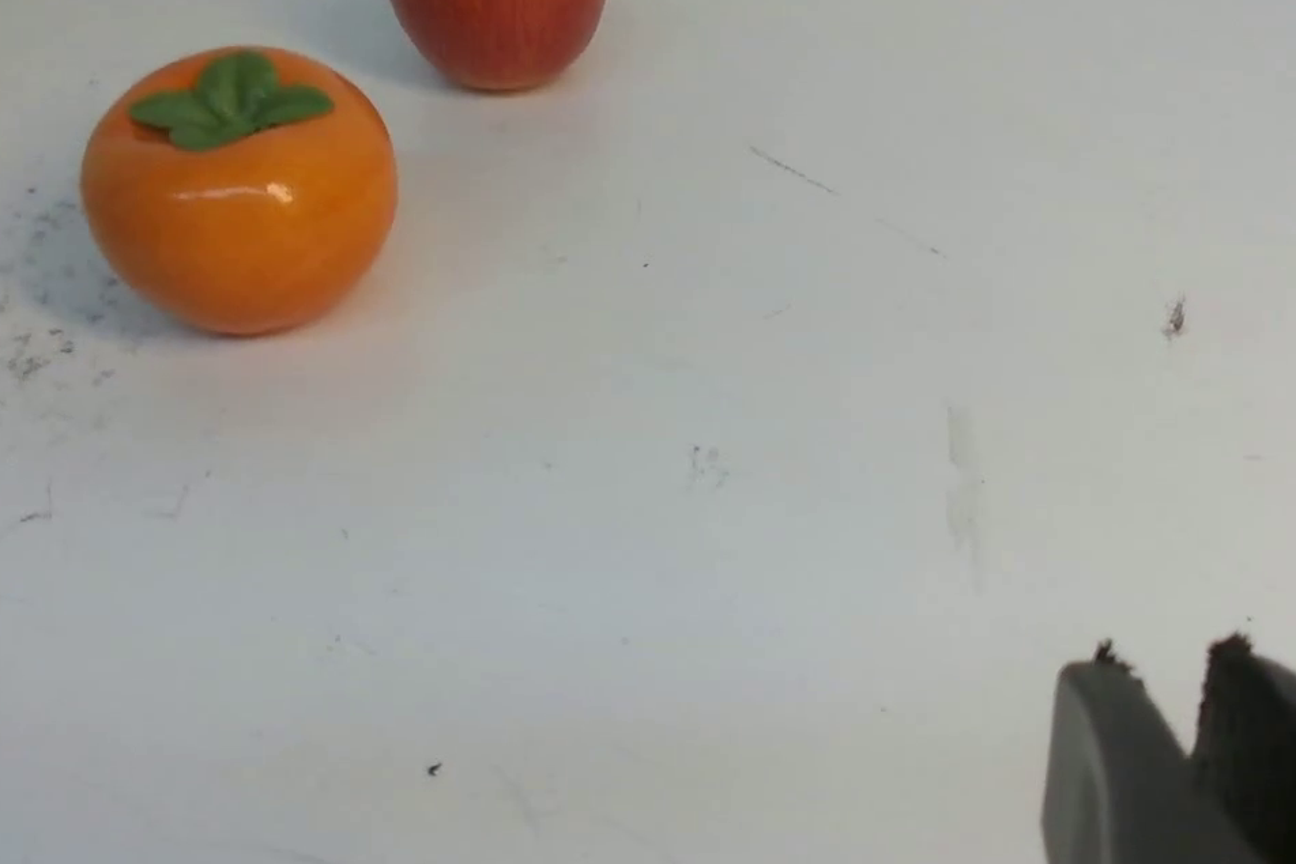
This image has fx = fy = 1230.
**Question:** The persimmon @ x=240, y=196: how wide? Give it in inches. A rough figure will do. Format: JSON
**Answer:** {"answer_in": 3}

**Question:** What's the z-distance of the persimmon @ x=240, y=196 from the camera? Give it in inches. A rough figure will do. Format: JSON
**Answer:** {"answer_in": 13}

